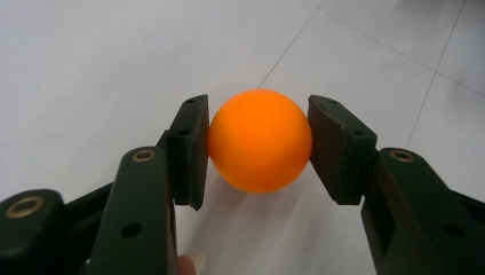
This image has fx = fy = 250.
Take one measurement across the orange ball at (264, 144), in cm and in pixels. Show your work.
True size ≈ 3.7 cm
Edges: (216, 112), (302, 169)
Size in pixels = √((302 − 216)² + (169 − 112)²) = 103 px
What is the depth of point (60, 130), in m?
0.128
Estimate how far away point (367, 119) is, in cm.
14.9
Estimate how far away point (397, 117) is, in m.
0.152
